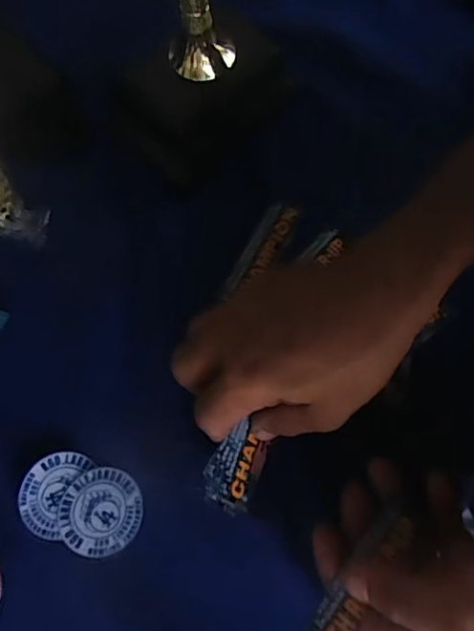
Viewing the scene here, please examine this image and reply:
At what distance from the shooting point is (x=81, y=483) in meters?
0.334

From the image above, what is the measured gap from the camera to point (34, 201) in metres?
0.378

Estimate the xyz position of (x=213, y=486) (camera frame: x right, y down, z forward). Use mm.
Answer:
(-12, 91, 311)

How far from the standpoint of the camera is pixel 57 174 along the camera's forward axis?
377mm

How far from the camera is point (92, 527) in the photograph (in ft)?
1.066

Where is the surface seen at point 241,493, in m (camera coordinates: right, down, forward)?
(0.003, 0.098, 0.321)

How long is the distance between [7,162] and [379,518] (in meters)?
0.323

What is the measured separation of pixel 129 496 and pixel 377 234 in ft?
0.683

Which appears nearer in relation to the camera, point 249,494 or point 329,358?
point 329,358

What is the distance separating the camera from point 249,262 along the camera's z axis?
0.372 m

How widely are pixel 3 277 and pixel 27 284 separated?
0.052ft

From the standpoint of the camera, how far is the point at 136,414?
359 mm

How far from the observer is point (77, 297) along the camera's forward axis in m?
0.374

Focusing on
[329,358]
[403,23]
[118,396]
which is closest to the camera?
[329,358]

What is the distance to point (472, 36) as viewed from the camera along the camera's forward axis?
40.3 centimetres

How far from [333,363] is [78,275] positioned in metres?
0.195

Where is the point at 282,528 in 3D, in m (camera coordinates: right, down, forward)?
(0.025, 0.115, 0.315)

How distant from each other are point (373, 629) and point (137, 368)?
0.638 ft

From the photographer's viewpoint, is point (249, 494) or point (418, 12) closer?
point (249, 494)

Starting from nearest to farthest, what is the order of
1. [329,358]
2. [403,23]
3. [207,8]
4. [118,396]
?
[329,358] < [207,8] < [118,396] < [403,23]

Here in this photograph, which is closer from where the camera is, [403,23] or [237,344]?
[237,344]

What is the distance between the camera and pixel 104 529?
32.6cm

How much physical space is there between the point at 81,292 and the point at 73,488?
12.2 centimetres
